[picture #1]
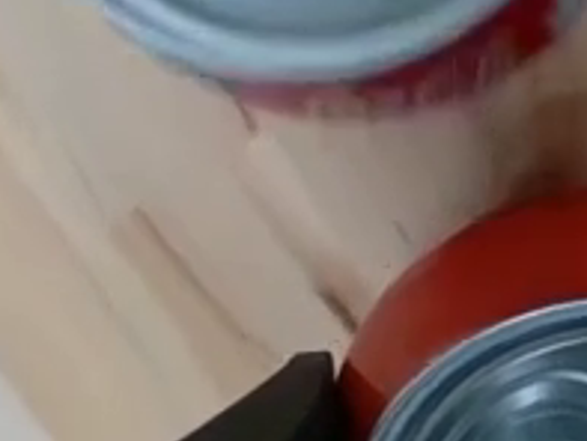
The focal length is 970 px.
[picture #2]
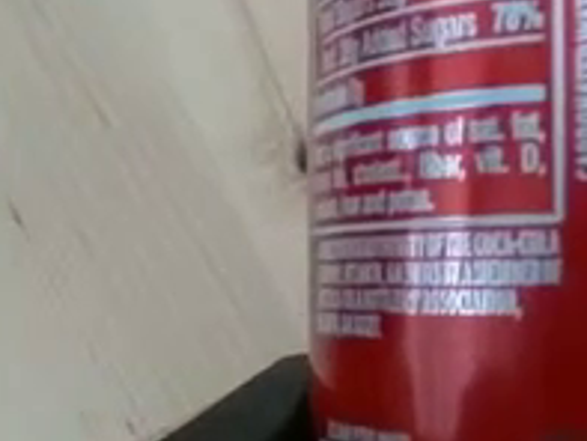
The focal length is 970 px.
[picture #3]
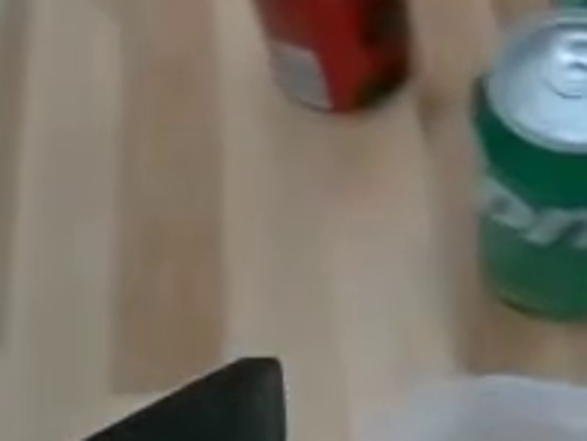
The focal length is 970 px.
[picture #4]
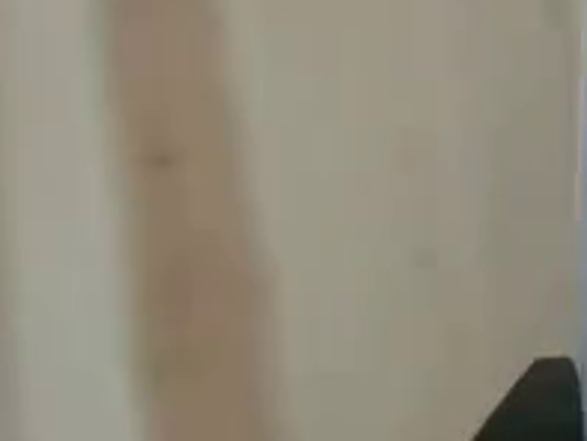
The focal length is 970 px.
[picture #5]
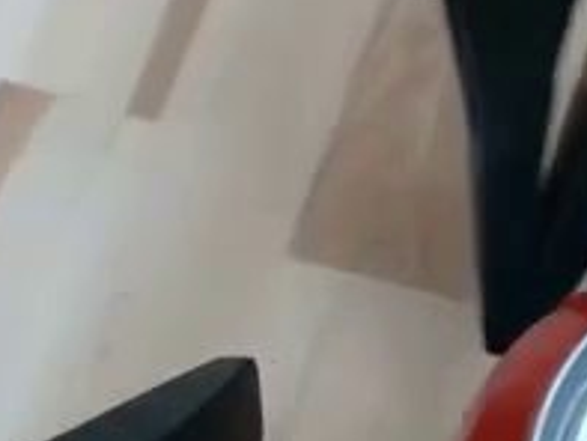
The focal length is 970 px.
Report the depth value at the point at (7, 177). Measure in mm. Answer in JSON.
{"value_mm": 261}

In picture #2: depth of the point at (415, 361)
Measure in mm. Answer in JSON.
{"value_mm": 73}

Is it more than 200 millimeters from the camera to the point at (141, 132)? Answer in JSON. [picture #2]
{"value": false}

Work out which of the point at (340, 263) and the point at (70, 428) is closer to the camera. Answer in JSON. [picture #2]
{"value": "point at (340, 263)"}

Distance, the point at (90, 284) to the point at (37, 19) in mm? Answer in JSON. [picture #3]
{"value_mm": 152}

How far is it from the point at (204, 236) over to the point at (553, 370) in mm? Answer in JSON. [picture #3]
{"value_mm": 158}

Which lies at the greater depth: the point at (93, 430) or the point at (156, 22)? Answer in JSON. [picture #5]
{"value": "point at (156, 22)"}

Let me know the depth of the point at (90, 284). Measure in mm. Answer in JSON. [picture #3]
{"value_mm": 424}

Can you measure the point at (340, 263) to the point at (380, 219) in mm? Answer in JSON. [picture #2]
{"value_mm": 7}

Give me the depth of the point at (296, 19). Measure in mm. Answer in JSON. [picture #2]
{"value_mm": 147}

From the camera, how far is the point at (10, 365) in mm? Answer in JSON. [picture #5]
{"value_mm": 243}

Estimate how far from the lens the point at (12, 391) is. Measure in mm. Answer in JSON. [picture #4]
{"value_mm": 290}

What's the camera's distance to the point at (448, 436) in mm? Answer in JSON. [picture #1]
{"value_mm": 81}

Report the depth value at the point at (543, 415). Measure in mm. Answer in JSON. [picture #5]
{"value_mm": 104}

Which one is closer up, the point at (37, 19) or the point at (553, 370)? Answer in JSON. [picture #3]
{"value": "point at (553, 370)"}

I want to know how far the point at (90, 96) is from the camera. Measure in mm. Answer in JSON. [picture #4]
{"value_mm": 296}

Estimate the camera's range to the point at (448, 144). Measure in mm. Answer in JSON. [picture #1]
{"value_mm": 200}

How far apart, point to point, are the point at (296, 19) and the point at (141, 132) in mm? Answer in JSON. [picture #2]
{"value_mm": 30}

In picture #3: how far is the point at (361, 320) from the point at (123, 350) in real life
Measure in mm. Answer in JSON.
{"value_mm": 96}

